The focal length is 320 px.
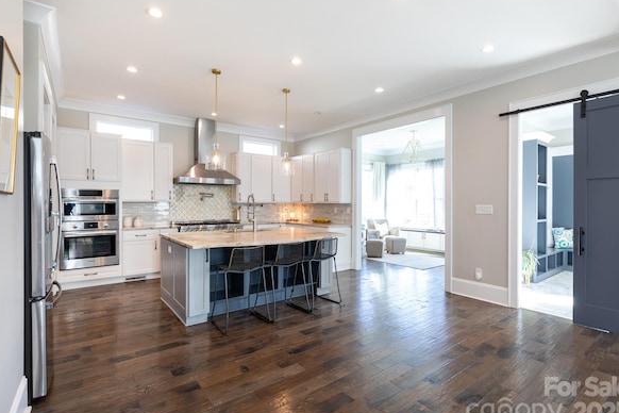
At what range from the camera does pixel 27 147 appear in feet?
6.78

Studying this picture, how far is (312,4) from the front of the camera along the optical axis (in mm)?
2689

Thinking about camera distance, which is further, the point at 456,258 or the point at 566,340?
the point at 456,258

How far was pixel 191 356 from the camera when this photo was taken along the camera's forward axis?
2.72 metres

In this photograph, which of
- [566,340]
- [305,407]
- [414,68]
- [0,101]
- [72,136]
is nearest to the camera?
[0,101]

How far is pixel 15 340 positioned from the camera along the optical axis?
1836 mm

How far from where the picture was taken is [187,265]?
132 inches

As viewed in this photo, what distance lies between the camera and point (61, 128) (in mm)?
4716

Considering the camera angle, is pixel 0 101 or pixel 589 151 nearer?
pixel 0 101

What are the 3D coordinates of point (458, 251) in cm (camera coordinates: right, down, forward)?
(211, 64, 452)

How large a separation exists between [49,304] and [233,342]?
4.76 ft

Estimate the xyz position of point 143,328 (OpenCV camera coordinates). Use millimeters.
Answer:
(-1714, 1254, 3328)

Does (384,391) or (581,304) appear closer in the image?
(384,391)

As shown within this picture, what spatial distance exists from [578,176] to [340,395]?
3.33 m

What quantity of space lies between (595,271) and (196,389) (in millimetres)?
3934

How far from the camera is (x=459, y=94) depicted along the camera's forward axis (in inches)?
176

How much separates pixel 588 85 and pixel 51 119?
20.1 feet

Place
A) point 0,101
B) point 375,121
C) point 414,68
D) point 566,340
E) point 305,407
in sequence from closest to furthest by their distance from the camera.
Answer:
point 0,101 → point 305,407 → point 566,340 → point 414,68 → point 375,121

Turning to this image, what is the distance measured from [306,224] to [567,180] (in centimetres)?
520

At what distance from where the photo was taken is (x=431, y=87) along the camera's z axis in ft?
14.9

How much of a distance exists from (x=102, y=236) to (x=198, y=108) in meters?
2.56

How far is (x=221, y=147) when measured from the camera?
6.81 meters

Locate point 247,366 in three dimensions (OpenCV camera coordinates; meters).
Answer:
(-0.49, 1.27, 2.55)
